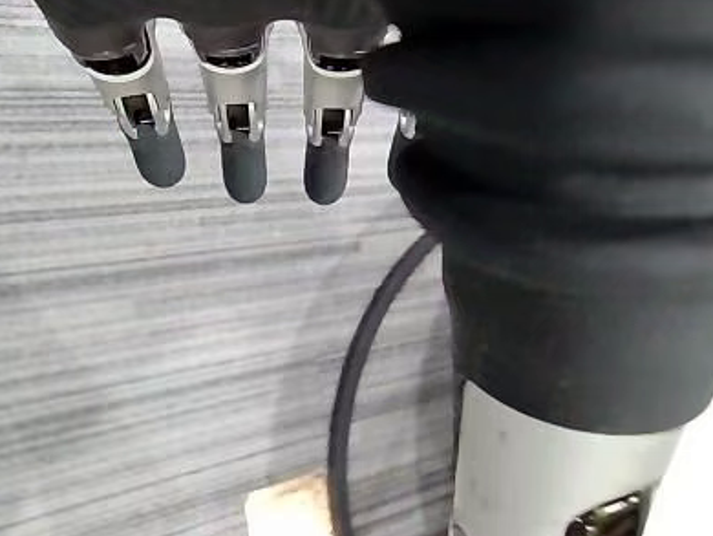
What is the distance between the camera and pixel (348, 191)?
A) 69.7 centimetres
B) 120.4 centimetres
A) 69.7 centimetres
Pixel (430, 119) closer than pixel (159, 266)?
A) No
B) Yes
B) Yes
In this picture, how far from the camera is pixel (300, 253)?
A) 66.0 centimetres
B) 126.8 centimetres
A) 66.0 centimetres
I'd like to know the distance between pixel (31, 17) and pixel (68, 432).
A) 39.9 centimetres
B) 66.0 centimetres
A) 39.9 centimetres
